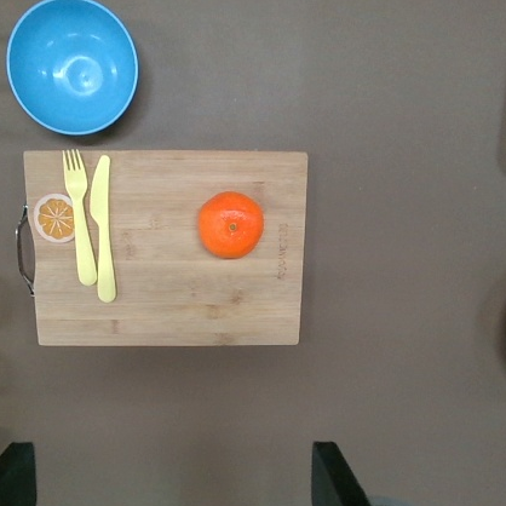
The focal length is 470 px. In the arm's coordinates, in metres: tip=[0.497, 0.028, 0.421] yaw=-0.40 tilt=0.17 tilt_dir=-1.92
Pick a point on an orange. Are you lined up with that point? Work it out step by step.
Orange: at (231, 216)
Spot straight below the gripper: (192, 241)
Gap right in the picture: about 0.044 m
Gap up in the picture: about 0.036 m
Picture right, in the arm's axes = (cos(yaw), sin(yaw)) = (cos(-0.40), sin(-0.40)) = (0.921, -0.389)
Picture up, in the arm's axes = (-sin(yaw), cos(yaw)) = (0.389, 0.921)
Move = gap right * picture right + gap up * picture up = 0.044 * (0.921, -0.389) + 0.036 * (0.389, 0.921) = (0.055, 0.016) m
New position = tip + move = (0.497, 0.028) + (0.055, 0.016) = (0.552, 0.044) m
Length of the move = sqrt(0.055^2 + 0.016^2) = 0.057 m
Lined up (within 0.02 m)? 0.057 >= 0.02, so no
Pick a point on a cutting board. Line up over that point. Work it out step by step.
Cutting board: at (183, 297)
Spot straight below the gripper: (192, 241)
Gap right in the picture: about -0.013 m
Gap up in the picture: about -0.069 m
Picture right, in the arm's axes = (cos(yaw), sin(yaw)) = (cos(-0.40), sin(-0.40)) = (0.921, -0.389)
Picture up, in the arm's axes = (-sin(yaw), cos(yaw)) = (0.389, 0.921)
Move = gap right * picture right + gap up * picture up = -0.013 * (0.921, -0.389) + (-0.069) * (0.389, 0.921) = (-0.039, -0.058) m
New position = tip + move = (0.497, 0.028) + (-0.039, -0.058) = (0.458, -0.030) m
Length of the move = sqrt((-0.039)^2 + (-0.058)^2) = 0.070 m
Already lined up (within 0.02 m)? 0.070 >= 0.02, so no
